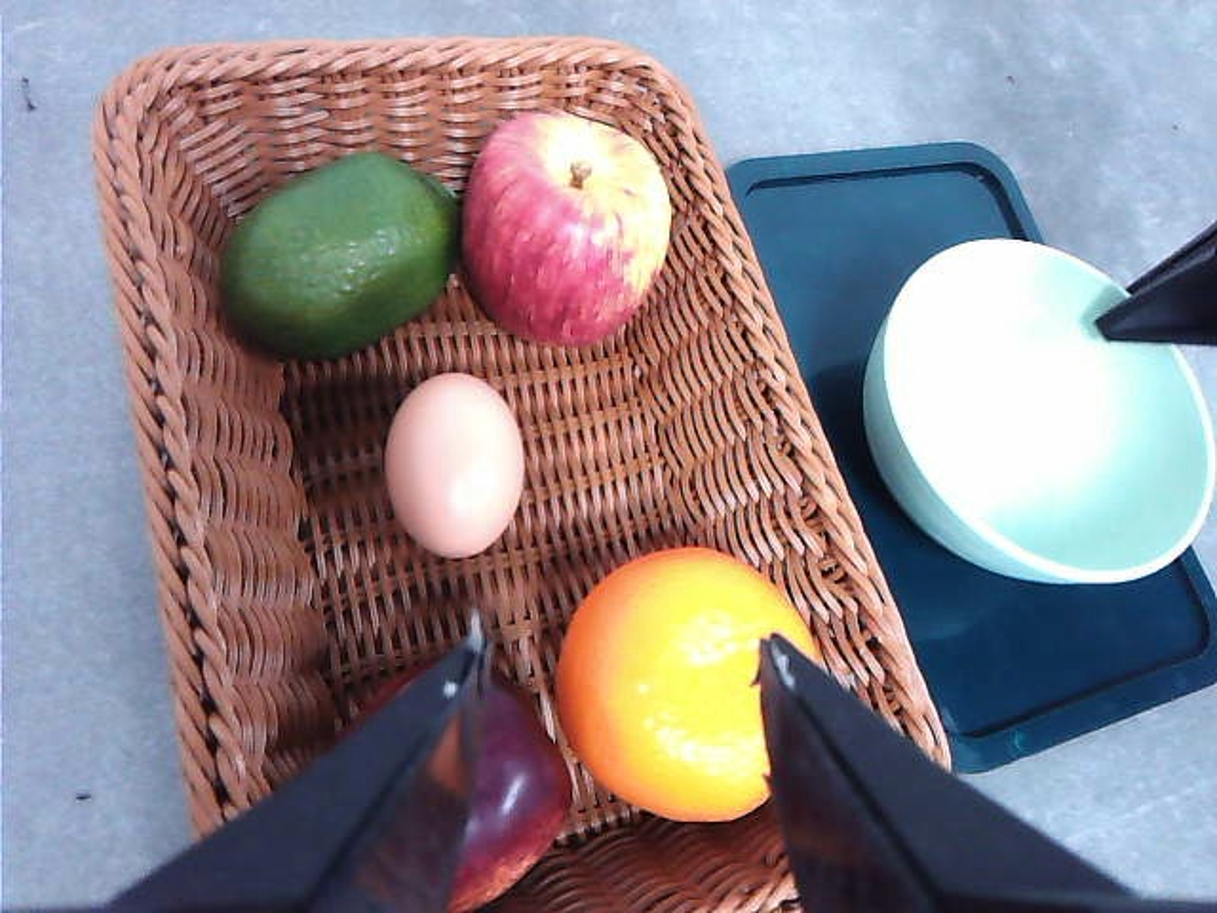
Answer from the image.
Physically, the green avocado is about 82 mm in length.
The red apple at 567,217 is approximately 68 mm in width.
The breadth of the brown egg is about 42 mm.
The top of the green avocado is 66 mm above the table.
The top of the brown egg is 51 mm above the table.
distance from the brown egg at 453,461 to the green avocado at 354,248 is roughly 72 mm
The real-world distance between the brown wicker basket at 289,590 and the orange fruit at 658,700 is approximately 116 mm.
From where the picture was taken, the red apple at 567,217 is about 268 mm away.
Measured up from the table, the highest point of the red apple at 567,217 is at 81 mm.
